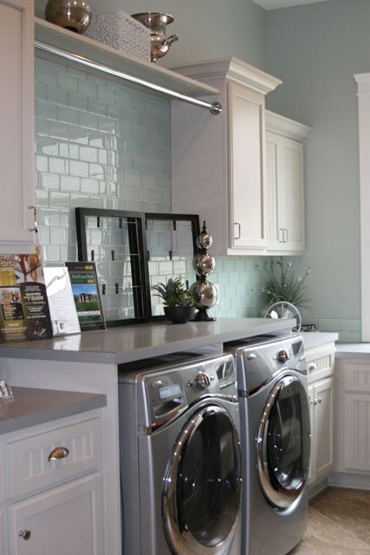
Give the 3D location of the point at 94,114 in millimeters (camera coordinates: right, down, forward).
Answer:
(-407, -727, 3373)

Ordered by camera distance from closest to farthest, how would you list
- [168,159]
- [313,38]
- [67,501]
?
1. [67,501]
2. [168,159]
3. [313,38]

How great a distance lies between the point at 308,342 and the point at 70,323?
1.65 m

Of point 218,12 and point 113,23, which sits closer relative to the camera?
point 113,23

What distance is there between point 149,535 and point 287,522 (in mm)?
1219

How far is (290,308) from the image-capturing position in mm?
4774

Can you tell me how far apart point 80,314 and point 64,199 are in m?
0.49

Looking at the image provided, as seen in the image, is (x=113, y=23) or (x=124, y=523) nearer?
(x=124, y=523)

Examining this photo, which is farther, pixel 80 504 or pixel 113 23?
pixel 113 23

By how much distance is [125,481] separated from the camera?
2375mm

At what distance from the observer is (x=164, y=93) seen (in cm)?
356

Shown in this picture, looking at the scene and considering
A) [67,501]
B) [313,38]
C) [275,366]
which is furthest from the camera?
[313,38]

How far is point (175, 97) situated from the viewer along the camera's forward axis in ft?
11.8

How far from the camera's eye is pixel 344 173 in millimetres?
5099

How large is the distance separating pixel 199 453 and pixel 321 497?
1.93 meters

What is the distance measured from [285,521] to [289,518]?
0.04m

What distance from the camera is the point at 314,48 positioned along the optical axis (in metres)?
5.18

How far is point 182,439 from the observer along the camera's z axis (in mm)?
2487

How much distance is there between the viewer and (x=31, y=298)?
2765 millimetres

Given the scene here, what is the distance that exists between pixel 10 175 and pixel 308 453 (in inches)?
81.5

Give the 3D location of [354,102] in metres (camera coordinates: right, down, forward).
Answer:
(1.13, -1.17, 5.05)

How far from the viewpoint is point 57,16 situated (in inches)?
114

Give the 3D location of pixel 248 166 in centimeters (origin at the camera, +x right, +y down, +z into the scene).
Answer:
(34, -60, 406)
